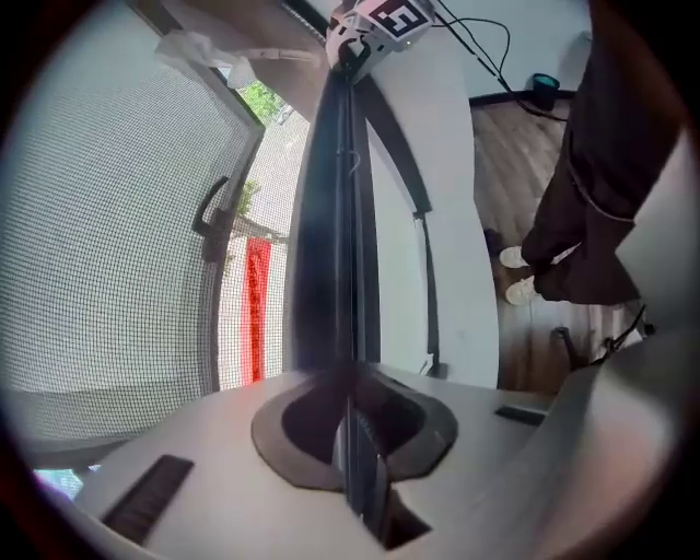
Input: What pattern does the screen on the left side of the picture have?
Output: It has a fine grid of small mesh squares.
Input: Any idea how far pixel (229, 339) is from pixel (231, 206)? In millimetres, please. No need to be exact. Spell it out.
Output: Two hundred ninety-eight millimetres
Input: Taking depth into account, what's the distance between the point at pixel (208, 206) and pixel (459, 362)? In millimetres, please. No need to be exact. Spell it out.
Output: One thousand one hundred thirty millimetres
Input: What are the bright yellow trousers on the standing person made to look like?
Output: The trousers are dark, not yellow.
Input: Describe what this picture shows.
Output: A fisheye view shows a mesh-screened window with a red strip visible beyond it, a pale gripper body, and a person standing on a wood-look floor.
